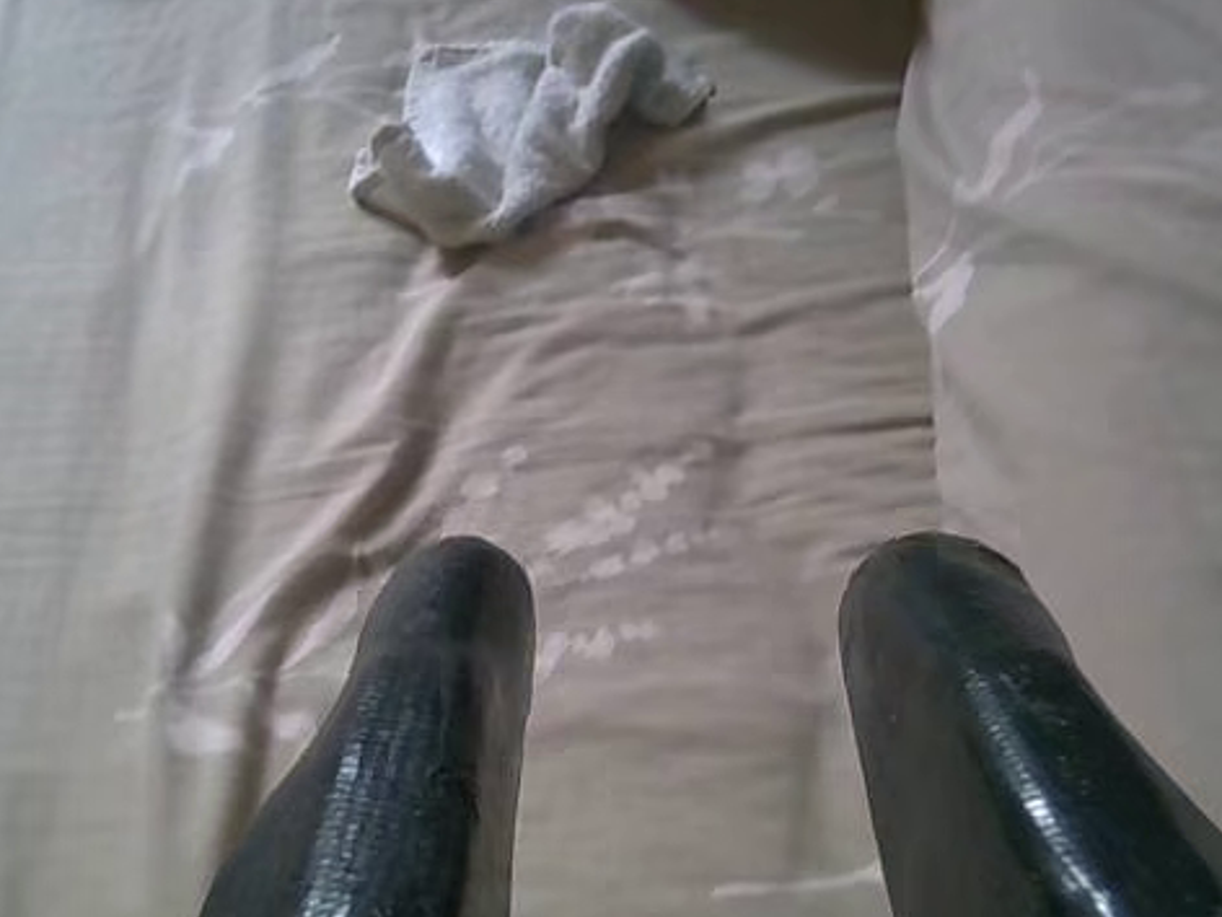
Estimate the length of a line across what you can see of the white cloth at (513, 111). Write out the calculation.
Real size ≈ 17.8 cm
Endpoints: (368, 206), (643, 27)
Size in the image = √((643 - 368)² + (206 - 27)²) = 328 px
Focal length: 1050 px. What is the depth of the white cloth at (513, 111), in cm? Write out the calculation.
Distance = focal length × real size / size in the image = 1050 × 17.8 / 328 = 57.0 cm
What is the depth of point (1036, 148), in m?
0.40
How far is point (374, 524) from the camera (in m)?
0.46
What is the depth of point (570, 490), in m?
0.46
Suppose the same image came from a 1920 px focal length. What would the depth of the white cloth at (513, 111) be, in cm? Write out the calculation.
Distance = focal length × real size / size in the image = 1920 × 17.8 / 328 = 104.2 cm
